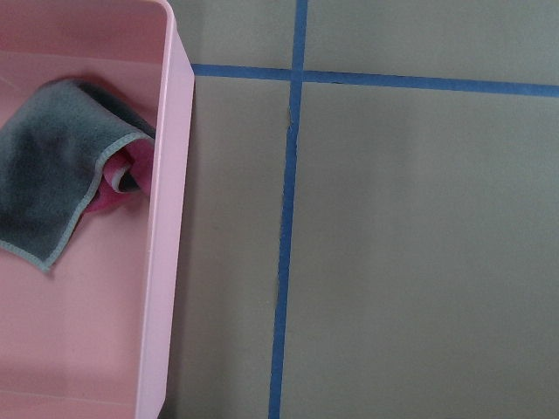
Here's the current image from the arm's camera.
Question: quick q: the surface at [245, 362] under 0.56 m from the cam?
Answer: yes

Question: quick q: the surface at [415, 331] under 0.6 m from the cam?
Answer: yes

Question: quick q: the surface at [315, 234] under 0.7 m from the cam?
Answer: yes

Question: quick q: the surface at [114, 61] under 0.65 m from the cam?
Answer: yes

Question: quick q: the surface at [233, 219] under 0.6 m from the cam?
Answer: yes

